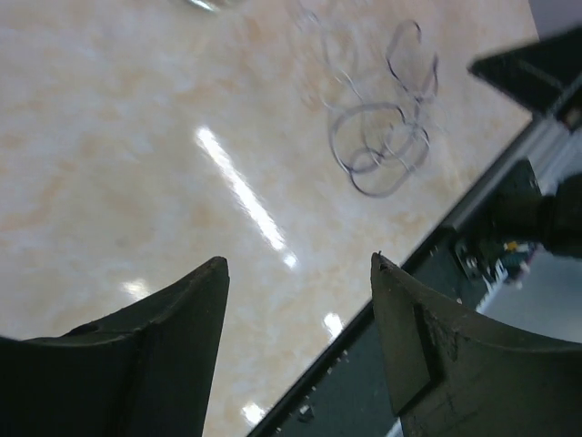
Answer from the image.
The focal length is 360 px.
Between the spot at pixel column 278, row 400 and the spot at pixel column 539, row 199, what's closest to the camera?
spot at pixel column 278, row 400
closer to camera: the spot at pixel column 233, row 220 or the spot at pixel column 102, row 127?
spot at pixel column 102, row 127
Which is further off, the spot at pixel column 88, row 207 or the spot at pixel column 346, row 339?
spot at pixel column 346, row 339
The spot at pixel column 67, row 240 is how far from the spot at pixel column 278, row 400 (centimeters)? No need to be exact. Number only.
22
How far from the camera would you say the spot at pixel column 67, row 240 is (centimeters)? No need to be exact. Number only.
23
